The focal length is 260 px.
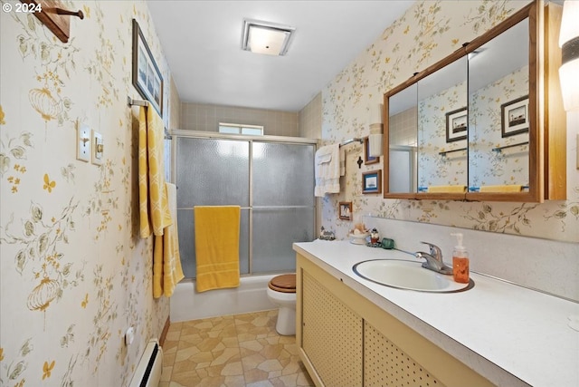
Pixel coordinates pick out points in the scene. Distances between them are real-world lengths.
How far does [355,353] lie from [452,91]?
1243 mm

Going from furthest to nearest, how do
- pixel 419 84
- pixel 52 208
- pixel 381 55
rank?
pixel 381 55 → pixel 419 84 → pixel 52 208

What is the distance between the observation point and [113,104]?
1.04 metres

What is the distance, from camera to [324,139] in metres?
2.72

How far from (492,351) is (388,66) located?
1704 mm

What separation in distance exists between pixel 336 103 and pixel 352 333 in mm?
2011

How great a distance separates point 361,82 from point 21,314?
220 centimetres

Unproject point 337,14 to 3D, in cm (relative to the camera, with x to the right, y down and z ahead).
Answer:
(31, -114, 163)

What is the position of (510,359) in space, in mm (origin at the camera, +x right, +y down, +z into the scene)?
(457, 342, 530)

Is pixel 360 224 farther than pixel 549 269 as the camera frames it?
Yes

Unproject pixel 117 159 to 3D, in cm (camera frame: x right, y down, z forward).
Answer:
(-73, -15, 109)

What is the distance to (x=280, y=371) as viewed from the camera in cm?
164

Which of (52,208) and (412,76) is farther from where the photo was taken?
(412,76)

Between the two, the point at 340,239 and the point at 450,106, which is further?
the point at 340,239

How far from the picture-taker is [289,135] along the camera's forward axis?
11.8ft

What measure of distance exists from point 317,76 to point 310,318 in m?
2.13

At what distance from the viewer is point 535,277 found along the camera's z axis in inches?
35.3

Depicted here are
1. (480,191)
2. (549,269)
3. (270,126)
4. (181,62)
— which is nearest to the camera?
(549,269)

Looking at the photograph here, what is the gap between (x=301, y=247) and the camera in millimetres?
1602

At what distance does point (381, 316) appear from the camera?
89cm

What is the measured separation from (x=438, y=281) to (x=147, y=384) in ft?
4.71

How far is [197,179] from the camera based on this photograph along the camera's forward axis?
99.2 inches

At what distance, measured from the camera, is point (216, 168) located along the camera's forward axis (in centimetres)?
258
